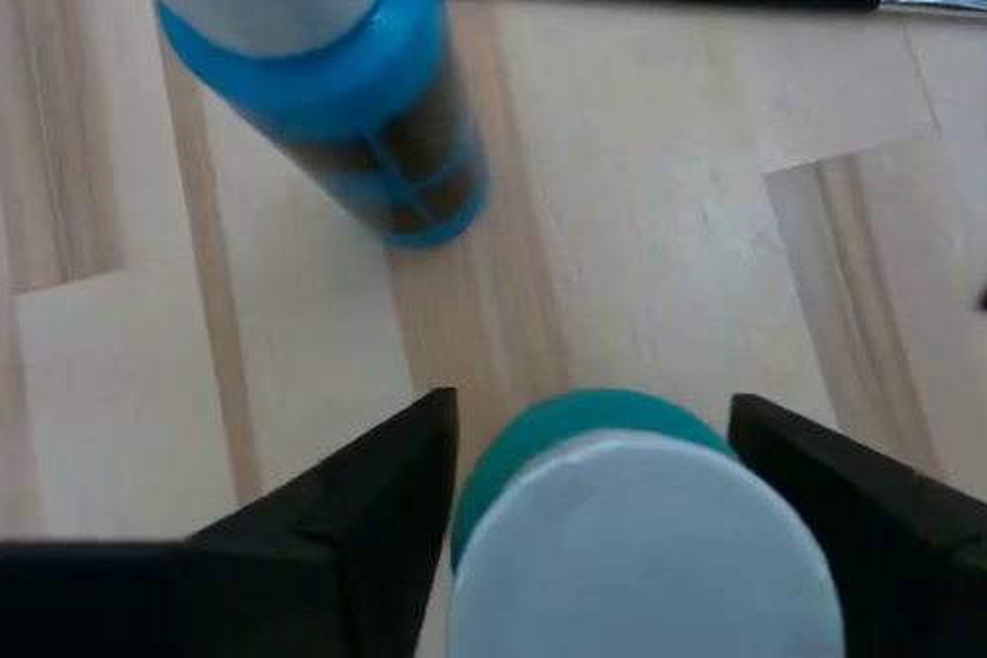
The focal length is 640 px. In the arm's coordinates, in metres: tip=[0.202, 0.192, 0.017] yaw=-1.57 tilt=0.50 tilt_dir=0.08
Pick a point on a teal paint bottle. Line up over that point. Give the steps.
Teal paint bottle: at (639, 521)
Where the gripper would land: (598, 418)
Error right in the picture ≈ 0.001 m
Error up in the picture ≈ -0.007 m
Picture right, in the arm's axes = (cos(yaw), sin(yaw)) = (cos(-1.57), sin(-1.57)) = (0.001, -1.000)
Picture up, in the arm's axes = (-sin(yaw), cos(yaw)) = (1.000, 0.001)
Move = error right × picture right + error up × picture up = 0.001 × (0.001, -1.000) + (-0.007) × (1.000, 0.001) = (-0.007, -0.001) m
Target = tip + move = (0.202, 0.192) + (-0.007, -0.001) = (0.195, 0.191) m
Distance to move = √((-0.007)² + (-0.001)²) = 0.007 m
Lined up before moving (within 0.02 m)? 0.007 < 0.02, so yes
